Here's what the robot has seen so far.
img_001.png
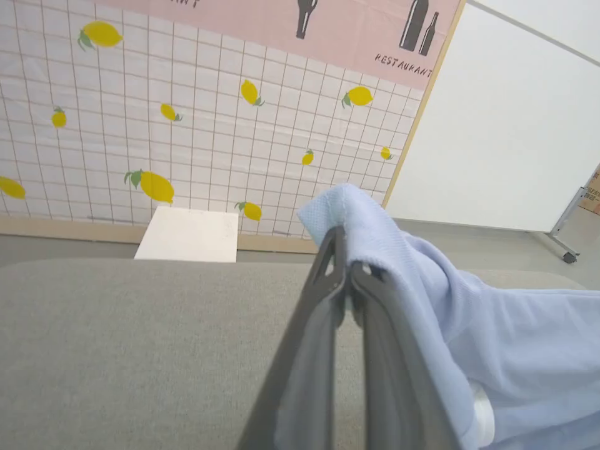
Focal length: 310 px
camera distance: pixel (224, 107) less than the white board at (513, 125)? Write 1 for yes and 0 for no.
1
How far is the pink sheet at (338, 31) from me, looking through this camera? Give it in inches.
About 26.2 in.
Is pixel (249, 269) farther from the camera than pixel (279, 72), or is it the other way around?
Pixel (279, 72).
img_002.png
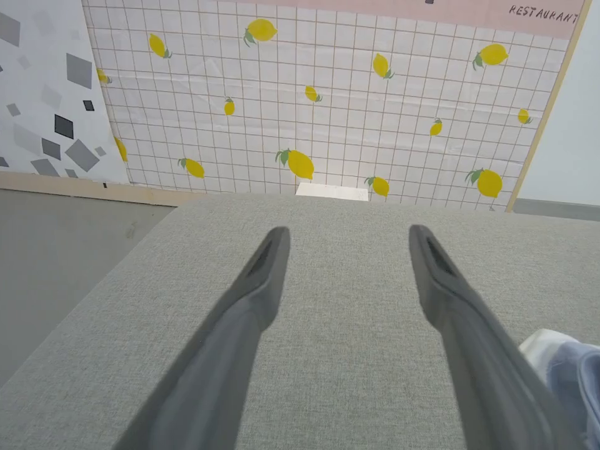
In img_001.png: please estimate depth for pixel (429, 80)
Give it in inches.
About 29.5 in.
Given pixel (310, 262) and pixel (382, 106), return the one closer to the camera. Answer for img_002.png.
Pixel (310, 262).
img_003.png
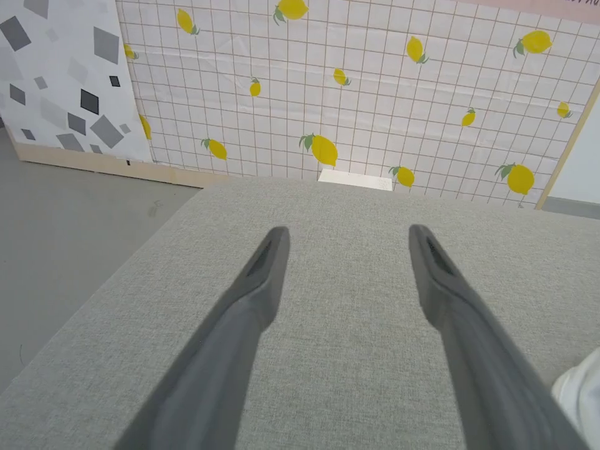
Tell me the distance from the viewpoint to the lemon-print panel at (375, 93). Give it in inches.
About 29.4 in.
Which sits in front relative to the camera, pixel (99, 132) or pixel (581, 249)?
Pixel (581, 249).
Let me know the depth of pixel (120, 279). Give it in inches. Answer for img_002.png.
About 12.5 in.
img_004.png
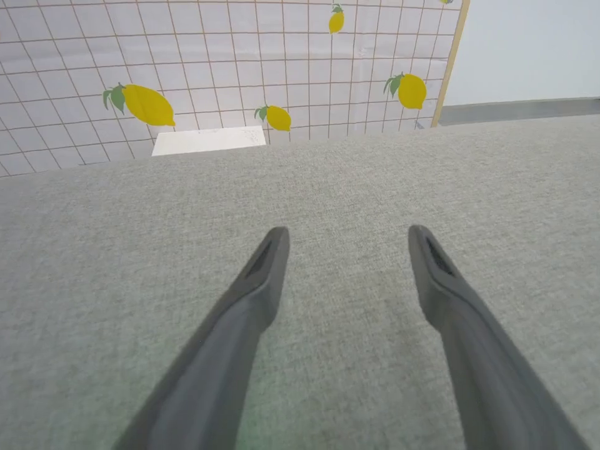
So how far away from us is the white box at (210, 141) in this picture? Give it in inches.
About 24.6 in.
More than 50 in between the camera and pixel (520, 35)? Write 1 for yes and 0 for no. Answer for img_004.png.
0
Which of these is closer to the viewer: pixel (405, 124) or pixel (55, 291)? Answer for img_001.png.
Pixel (55, 291).
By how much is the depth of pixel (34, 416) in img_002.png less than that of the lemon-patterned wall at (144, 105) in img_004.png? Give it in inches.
15.5 in.
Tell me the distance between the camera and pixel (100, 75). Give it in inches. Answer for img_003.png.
About 34.7 in.
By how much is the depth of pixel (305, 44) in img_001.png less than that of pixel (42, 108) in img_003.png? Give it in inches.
12.4 in.
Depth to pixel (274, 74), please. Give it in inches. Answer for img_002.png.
About 30.5 in.
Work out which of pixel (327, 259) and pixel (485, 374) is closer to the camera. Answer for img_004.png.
Pixel (485, 374).
